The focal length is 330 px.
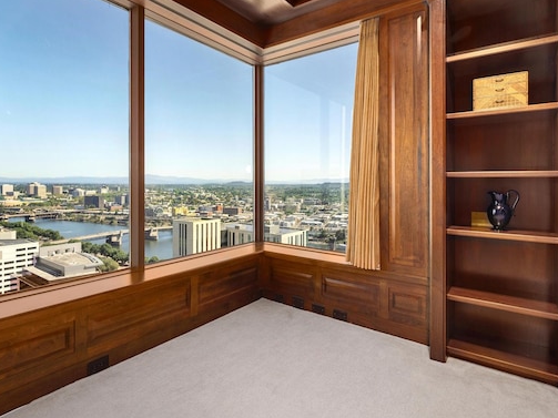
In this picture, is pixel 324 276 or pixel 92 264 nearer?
pixel 92 264

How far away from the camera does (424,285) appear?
2.70m

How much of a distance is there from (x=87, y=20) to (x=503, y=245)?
3.41 metres

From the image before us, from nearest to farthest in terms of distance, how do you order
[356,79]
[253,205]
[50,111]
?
[50,111], [356,79], [253,205]

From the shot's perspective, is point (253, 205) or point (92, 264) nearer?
point (92, 264)

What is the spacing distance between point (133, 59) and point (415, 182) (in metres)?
2.45

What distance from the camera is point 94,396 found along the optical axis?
1.88 meters

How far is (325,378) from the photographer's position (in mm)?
2177

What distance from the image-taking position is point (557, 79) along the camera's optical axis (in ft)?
7.11

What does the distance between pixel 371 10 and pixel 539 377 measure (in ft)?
9.40

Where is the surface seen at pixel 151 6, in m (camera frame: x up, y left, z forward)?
(1.62, 1.02, 2.45)

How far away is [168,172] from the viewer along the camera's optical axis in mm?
2880

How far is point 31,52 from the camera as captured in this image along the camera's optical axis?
1899 millimetres

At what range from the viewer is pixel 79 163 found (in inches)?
87.4

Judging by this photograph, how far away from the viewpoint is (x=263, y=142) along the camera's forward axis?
3830 millimetres

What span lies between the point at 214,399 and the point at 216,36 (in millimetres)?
3025

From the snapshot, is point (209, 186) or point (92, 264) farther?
point (209, 186)

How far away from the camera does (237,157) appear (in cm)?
364

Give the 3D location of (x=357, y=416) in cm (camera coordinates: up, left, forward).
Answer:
(-108, -40, 184)

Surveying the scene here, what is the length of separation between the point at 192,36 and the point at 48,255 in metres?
2.26

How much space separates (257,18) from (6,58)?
2.31 metres

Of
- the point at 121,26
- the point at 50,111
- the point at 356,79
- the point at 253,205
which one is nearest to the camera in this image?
the point at 50,111

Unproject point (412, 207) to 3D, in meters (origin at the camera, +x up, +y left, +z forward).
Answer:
(0.02, -1.05, 2.72)
